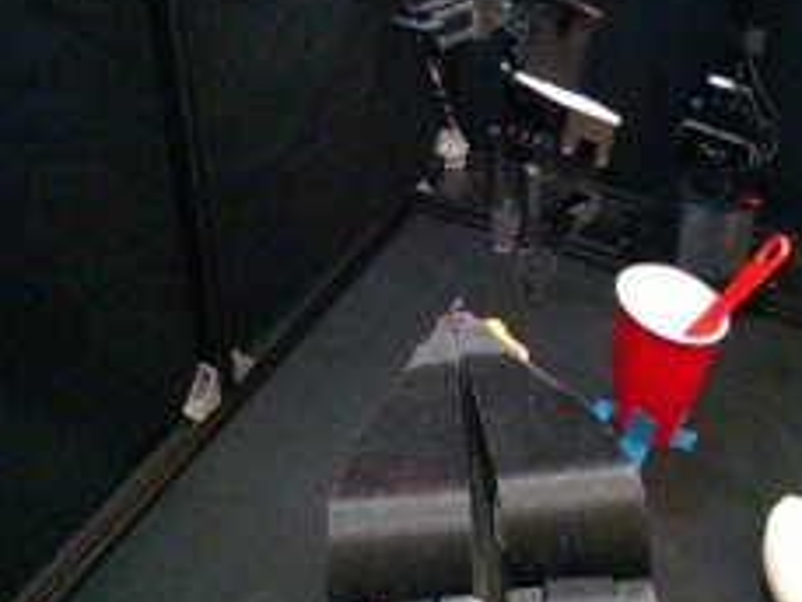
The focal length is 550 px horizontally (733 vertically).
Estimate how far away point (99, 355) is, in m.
0.403
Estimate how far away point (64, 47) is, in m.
0.345
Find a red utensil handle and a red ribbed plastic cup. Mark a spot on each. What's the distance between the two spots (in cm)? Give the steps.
Red utensil handle: pixel (705, 327), depth ≈ 45.1 cm
Red ribbed plastic cup: pixel (656, 372), depth ≈ 44.8 cm
Offset in the image plane ≈ 5.0 cm
Depth offset = 45.1 - 44.8 = 0.3 cm
Distance = √(offset in the image plane² + depth offset²) = √(5.0² + 0.3²) = 5.0 cm
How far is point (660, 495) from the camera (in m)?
0.457
